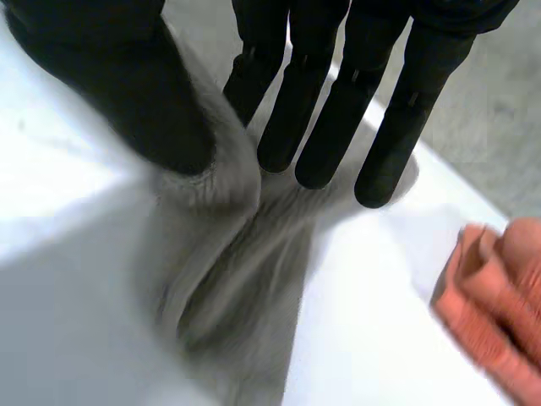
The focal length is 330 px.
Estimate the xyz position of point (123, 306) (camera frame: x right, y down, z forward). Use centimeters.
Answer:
(-4.9, 3.7, 11.4)

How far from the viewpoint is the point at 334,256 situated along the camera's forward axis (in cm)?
19.3

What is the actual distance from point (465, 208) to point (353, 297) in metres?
0.311

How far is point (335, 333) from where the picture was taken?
0.514 feet

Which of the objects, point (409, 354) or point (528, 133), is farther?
point (528, 133)

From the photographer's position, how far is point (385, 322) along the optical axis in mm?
182

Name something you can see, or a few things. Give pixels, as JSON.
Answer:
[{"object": "towel", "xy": [229, 280]}]

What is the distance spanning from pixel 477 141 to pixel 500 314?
400 mm

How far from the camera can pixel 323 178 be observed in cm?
13.1

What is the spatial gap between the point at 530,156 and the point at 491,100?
0.333ft

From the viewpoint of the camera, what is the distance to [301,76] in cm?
12.7

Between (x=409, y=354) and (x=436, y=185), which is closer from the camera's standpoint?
(x=409, y=354)

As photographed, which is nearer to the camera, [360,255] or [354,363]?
[354,363]

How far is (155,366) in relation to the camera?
0.353 feet

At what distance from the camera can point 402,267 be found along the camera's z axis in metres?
0.228

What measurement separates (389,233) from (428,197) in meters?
0.137

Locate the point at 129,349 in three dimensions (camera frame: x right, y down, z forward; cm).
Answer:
(-4.5, 4.8, 10.7)

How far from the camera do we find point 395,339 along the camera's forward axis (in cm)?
17.6
